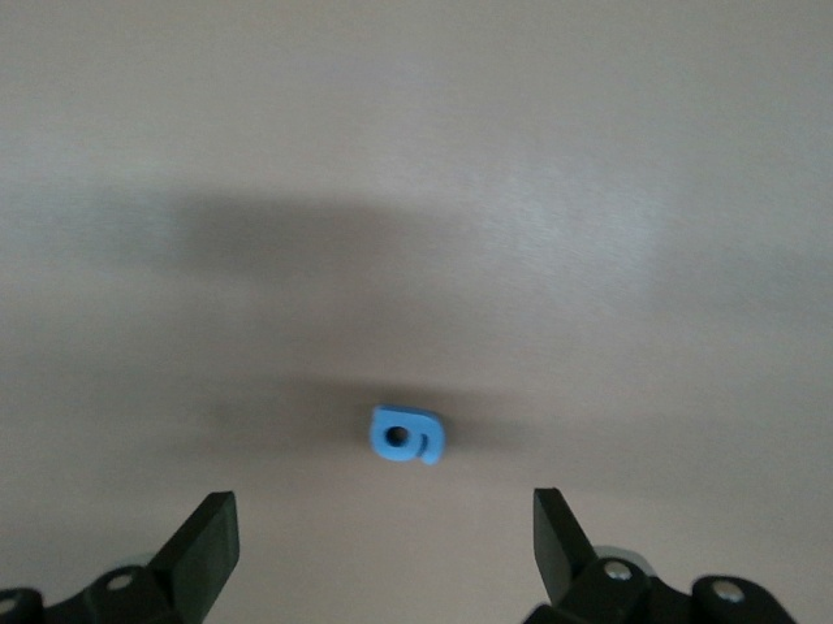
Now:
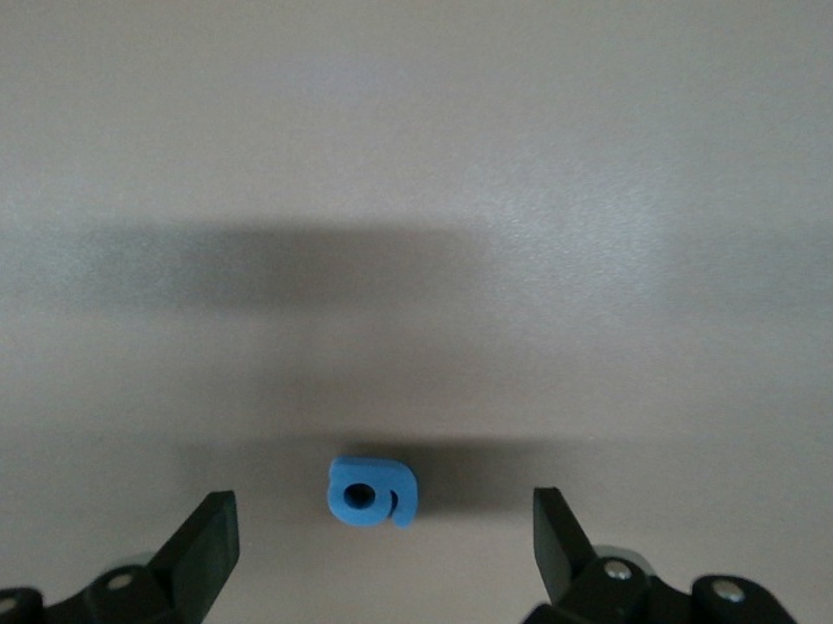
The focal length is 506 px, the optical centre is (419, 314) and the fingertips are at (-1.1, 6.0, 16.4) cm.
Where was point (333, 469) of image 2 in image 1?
[377, 414]
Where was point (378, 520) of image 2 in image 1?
[410, 456]
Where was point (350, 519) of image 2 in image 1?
[388, 454]
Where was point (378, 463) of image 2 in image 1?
[413, 411]
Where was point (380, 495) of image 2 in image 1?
[414, 437]
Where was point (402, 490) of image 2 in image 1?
[432, 434]
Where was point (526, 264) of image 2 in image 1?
[544, 260]
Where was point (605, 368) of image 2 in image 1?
[602, 349]
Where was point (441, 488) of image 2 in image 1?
[463, 434]
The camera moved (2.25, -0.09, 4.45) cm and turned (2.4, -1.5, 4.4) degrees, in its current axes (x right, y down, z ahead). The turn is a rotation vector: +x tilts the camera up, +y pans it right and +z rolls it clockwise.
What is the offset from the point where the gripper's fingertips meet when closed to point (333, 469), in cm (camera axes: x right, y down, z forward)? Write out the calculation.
Match in image 1: (377, 414)
Lens distortion: small
With the camera's turn undone = (377, 414) rotated by (-2.4, 1.5, -4.4) degrees = (399, 438)
Parallax in x = 399 - 333 = 66 px
Pixels from centre = 399 - 419 = -20 px
Depth = (focal length · move right - pixels from centre · move ahead) / parallax = (506 · 2.25 - (-20) · 4.45) / 66 = (1138.5 - (-89)) / 66 = 1227.5 / 66 = 18.6 cm
Right of the camera = (x - centre x) · depth / focal length = (333 - 419) · 18.6 / 506 = -3.2 cm
Down from the camera = (y - centre y) · depth / focal length = (469 - 314) · 18.6 / 506 = 5.7 cm
From the fingertips = (right, down, depth) - fingertips = (-3.2, 5.7, 18.6) - (-1.1, 6.0, 16.4) = (-2.1, -0.3, 2.2) cm
Between the fingers? no
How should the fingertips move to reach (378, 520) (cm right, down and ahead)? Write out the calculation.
Match in image 1: (410, 456)
Lens distortion: small
With the camera's turn undone = (410, 456) rotated by (-2.4, 1.5, -4.4) degrees = (435, 479)
Parallax in x = 435 - 378 = 57 px
Pixels from centre = 435 - 419 = 16 px
Depth = (focal length · move right - pixels from centre · move ahead) / parallax = (506 · 2.25 - 16 · 4.45) / 57 = (1138.5 - 71.2) / 57 = 1067.3 / 57 = 18.7 cm
Right of the camera = (x - centre x) · depth / focal length = (378 - 419) · 18.7 / 506 = -1.5 cm
Down from the camera = (y - centre y) · depth / focal length = (520 - 314) · 18.7 / 506 = 7.6 cm
From the fingertips = (right, down, depth) - fingertips = (-1.5, 7.6, 18.7) - (-1.1, 6.0, 16.4) = (-0.4, 1.6, 2.3) cm
Between the fingers? no
